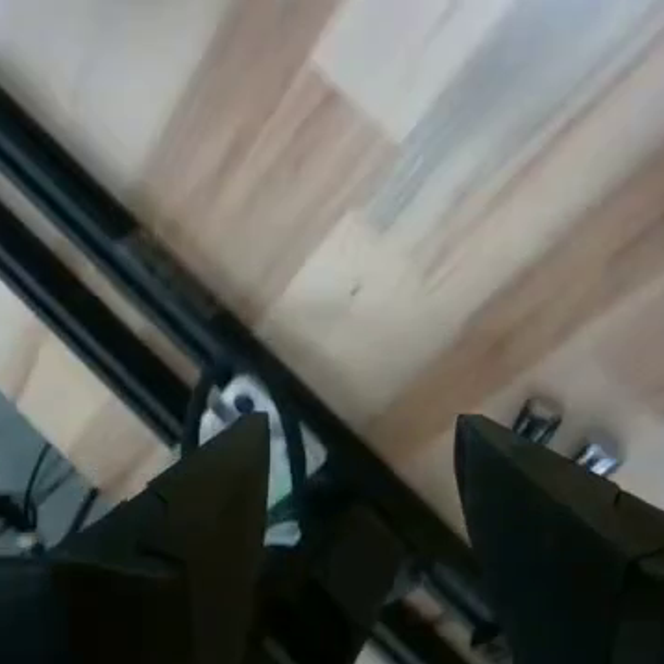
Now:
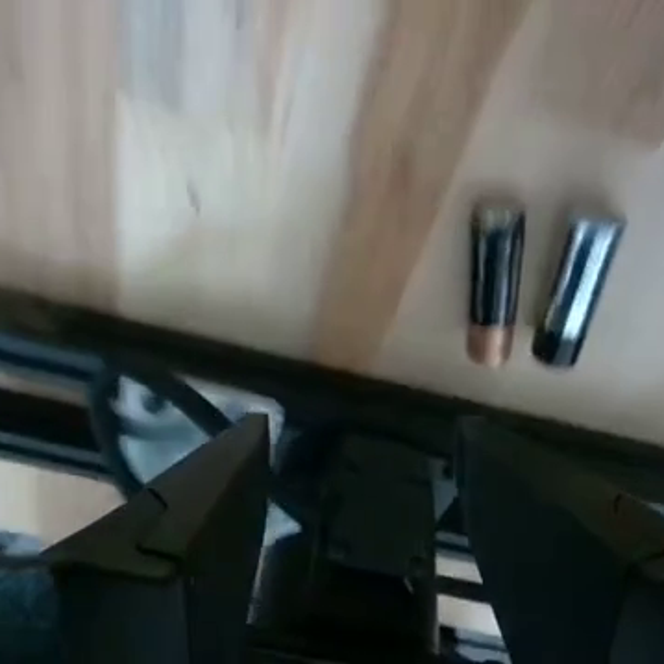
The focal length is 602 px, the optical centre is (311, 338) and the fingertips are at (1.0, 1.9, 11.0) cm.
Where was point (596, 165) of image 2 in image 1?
[620, 415]
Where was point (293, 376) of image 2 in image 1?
[345, 440]
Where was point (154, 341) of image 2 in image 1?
[265, 362]
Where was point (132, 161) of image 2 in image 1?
[329, 249]
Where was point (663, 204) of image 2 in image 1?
[653, 465]
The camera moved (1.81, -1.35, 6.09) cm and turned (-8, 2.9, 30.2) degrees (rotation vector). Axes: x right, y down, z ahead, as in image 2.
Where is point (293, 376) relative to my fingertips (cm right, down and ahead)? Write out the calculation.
In image 1: (345, 440)
Lens distortion: small
With the camera's turn undone = (345, 440) rotated by (8, -2.9, -30.2) degrees = (340, 336)
Shift in x = 340 - 293 = 47 px
Pixels from centre = 340 - 311 = 29 px
Depth = (focal length × move right - pixels from centre × move ahead) / shift = (602 × 1.81 - 29 × 6.09) / 47 = (1089.62 - 176.61) / 47 = 913.01 / 47 = 19.4 cm
Right of the camera = (x - centre x) × depth / focal length = (293 - 311) × 19.4 / 602 = -0.6 cm
Down from the camera = (y - centre y) × depth / focal length = (376 - 338) × 19.4 / 602 = 1.2 cm
From the fingertips = (right, down, depth) - fingertips = (-0.6, 1.2, 19.4) - (1.0, 1.9, 11.0) = (-1.6, -0.7, 8.4) cm
Between the fingers? no
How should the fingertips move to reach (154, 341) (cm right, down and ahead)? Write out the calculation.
In image 1: (265, 362)
Lens distortion: small
With the camera's turn undone = (265, 362) rotated by (8, -2.9, -30.2) degrees = (232, 309)
Shift in x = 232 - 154 = 78 px
Pixels from centre = 232 - 311 = -79 px
Depth = (focal length × move right - pixels from centre × move ahead) / shift = (602 × 1.81 - (-79) × 6.09) / 78 = (1089.62 - (-481.11)) / 78 = 1570.73 / 78 = 20.1 cm
Right of the camera = (x - centre x) × depth / focal length = (154 - 311) × 20.1 / 602 = -5.2 cm
Down from the camera = (y - centre y) × depth / focal length = (341 - 338) × 20.1 / 602 = 0.1 cm
From the fingertips = (right, down, depth) - fingertips = (-5.2, 0.1, 20.1) - (1.0, 1.9, 11.0) = (-6.2, -1.8, 9.1) cm
Between the fingers? no
